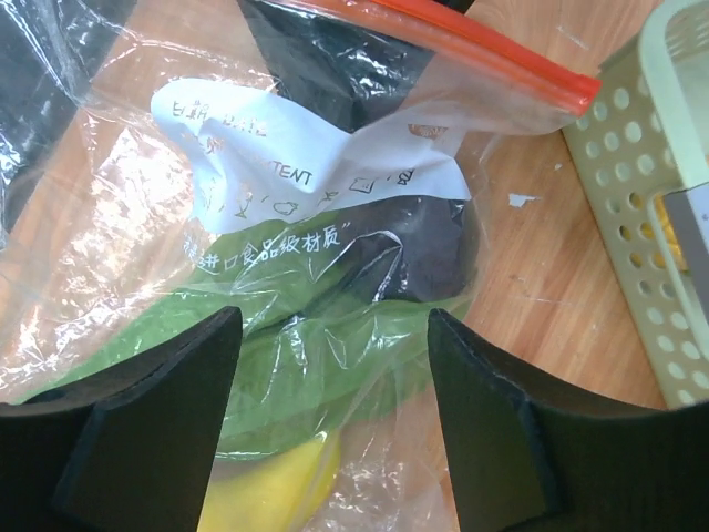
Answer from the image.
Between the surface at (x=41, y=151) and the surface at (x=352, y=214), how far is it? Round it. About 17 centimetres
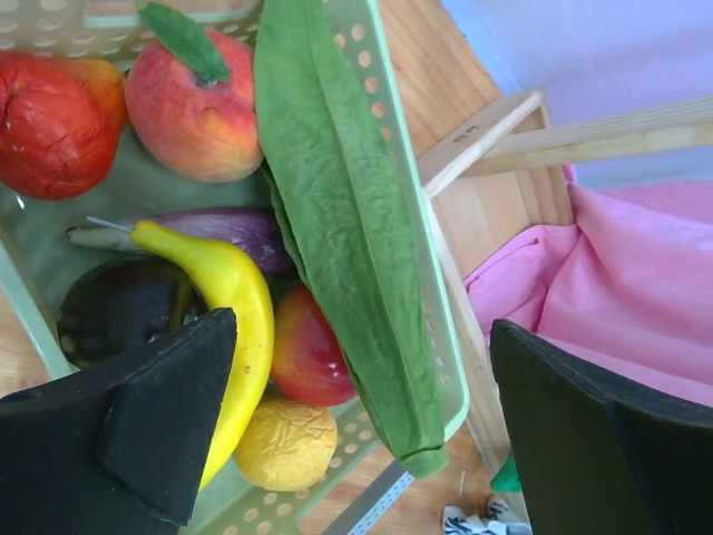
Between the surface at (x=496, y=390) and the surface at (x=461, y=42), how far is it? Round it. About 35 centimetres
